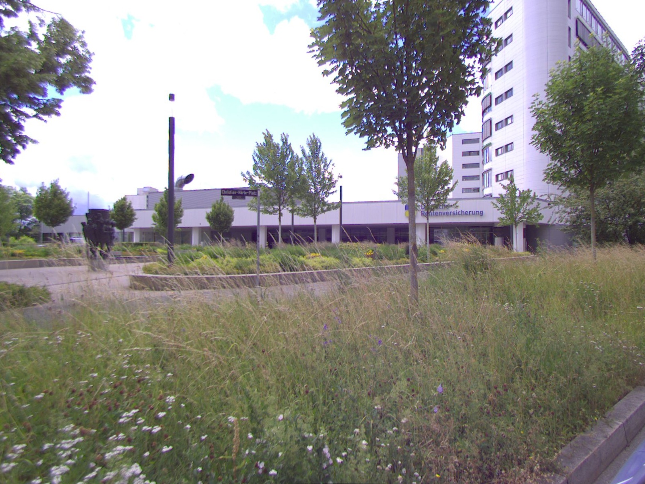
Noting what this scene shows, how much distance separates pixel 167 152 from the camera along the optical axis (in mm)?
13636

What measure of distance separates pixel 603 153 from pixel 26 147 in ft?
52.6

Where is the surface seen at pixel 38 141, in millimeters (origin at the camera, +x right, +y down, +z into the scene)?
(-8342, -2835, 12096)

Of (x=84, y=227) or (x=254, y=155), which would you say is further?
(x=84, y=227)

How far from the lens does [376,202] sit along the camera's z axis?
44.1 metres

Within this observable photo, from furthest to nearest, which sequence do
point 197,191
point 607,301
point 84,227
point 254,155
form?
point 197,191 → point 84,227 → point 254,155 → point 607,301

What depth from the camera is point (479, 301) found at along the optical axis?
700cm

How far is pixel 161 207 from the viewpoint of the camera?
35329 millimetres

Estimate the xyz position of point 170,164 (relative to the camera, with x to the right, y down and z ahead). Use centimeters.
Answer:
(-513, -252, 1375)

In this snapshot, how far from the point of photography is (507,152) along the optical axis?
49108 mm

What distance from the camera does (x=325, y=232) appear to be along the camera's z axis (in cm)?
5658

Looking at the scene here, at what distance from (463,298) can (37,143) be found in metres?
12.6

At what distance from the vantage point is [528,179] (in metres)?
45.3

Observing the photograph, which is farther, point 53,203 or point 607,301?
point 53,203

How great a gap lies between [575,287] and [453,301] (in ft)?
7.64

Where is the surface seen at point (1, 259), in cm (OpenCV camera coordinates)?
(-1864, 97, 2409)

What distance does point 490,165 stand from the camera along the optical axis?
52594 mm

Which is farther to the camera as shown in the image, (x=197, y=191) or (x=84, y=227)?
(x=197, y=191)

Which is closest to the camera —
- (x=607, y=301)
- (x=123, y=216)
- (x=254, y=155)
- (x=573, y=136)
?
(x=607, y=301)

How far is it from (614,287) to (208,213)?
39.3 m

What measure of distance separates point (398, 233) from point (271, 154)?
4280 centimetres

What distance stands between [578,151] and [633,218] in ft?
30.0

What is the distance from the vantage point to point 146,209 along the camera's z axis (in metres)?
55.4
